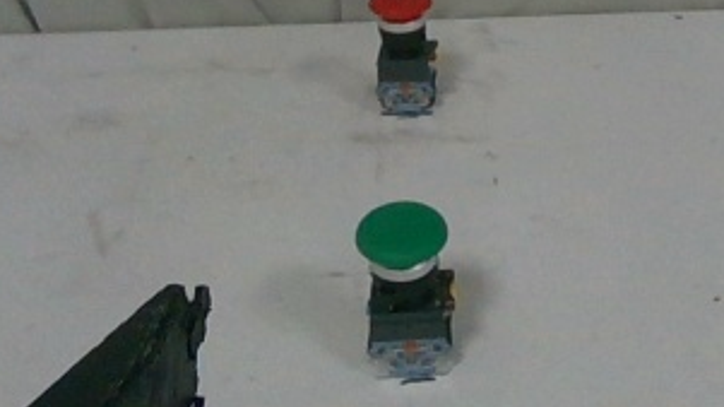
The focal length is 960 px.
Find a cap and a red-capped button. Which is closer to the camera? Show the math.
Cap: at (402, 237), depth ≈ 40.2 cm
Red-capped button: at (395, 3), depth ≈ 58.6 cm
Depths: 40.2 < 58.6
Answer: cap
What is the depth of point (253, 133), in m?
0.601
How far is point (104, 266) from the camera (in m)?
0.502
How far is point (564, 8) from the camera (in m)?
0.719
